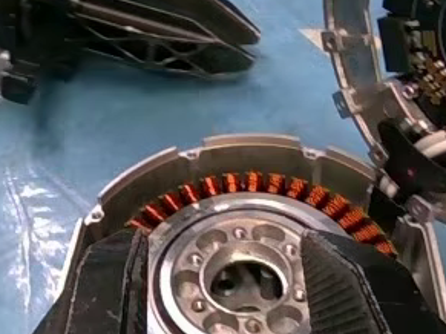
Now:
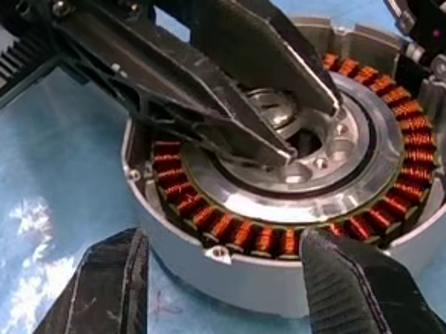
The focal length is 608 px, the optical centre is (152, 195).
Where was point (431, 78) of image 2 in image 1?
[406, 218]
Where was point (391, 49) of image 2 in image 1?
[364, 179]
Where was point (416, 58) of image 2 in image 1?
[390, 194]
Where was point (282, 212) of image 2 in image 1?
out of view
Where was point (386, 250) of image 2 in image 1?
out of view
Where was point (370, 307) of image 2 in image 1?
on the gripper
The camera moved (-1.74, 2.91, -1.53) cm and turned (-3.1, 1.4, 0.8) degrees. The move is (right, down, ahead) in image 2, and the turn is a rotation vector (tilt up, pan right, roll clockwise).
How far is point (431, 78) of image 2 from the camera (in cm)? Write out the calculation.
Match in image 1: (406, 218)
Lens distortion: small
With the camera's turn undone = (406, 218) rotated by (3.1, -1.4, -0.8) degrees = (389, 182)
Shift in y = 182 − 78 = 104 px
Pixels from centre = 182 − 195 = -13 px
Depth = (focal length × move down − pixels from centre × move ahead) / shift = (608 × 2.91 − (-13) × (-1.53)) / 104 = (1769.28 − 19.89) / 104 = 1749.39 / 104 = 16.8 cm
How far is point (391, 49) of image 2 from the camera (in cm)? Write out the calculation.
Match in image 1: (364, 179)
Lens distortion: small
With the camera's turn undone = (364, 179) rotated by (3.1, -1.4, -0.8) degrees = (348, 143)
Shift in y = 143 − 49 = 94 px
Pixels from centre = 143 − 195 = -52 px
Depth = (focal length × move down − pixels from centre × move ahead) / shift = (608 × 2.91 − (-52) × (-1.53)) / 94 = (1769.28 − 79.56) / 94 = 1689.72 / 94 = 18.0 cm
